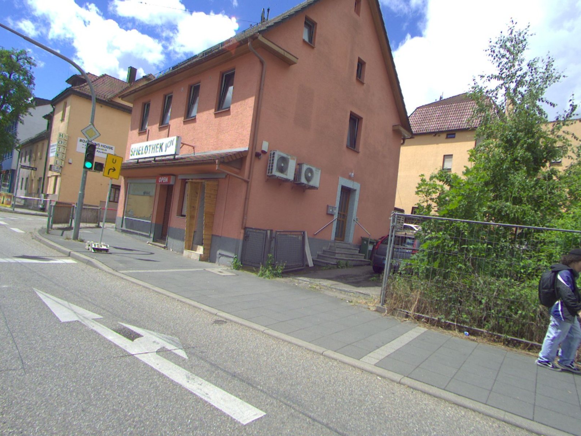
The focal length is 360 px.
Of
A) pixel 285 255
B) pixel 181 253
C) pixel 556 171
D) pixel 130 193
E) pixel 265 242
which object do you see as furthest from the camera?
pixel 130 193

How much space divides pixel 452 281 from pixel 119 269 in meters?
7.25

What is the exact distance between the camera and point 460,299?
20.9ft

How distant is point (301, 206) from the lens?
12.4 meters

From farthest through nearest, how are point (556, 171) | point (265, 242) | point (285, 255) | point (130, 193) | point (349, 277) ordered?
point (130, 193) → point (285, 255) → point (349, 277) → point (265, 242) → point (556, 171)

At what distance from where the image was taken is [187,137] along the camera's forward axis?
1355cm

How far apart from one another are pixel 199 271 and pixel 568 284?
25.3ft

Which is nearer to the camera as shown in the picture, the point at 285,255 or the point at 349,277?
the point at 349,277

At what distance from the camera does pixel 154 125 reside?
15758 mm

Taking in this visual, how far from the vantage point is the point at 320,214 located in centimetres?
1311

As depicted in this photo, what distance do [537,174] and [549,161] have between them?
0.46 meters

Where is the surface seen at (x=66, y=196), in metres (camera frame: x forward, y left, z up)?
(26.03, 15.90, 1.47)

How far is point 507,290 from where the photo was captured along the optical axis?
601 cm

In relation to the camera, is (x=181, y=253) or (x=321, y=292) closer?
(x=321, y=292)

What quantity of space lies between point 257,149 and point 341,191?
4.40m

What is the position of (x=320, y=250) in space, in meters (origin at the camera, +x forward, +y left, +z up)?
(13.21, -1.13, -1.16)

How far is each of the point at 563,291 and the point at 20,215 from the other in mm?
27112

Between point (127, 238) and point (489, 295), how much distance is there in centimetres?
1438

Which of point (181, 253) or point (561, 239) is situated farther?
point (181, 253)

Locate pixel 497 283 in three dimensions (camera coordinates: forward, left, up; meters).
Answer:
(6.25, -3.68, -1.13)

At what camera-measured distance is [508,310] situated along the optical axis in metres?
5.93

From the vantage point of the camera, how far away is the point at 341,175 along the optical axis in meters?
13.8

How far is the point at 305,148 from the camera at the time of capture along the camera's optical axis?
40.7 feet
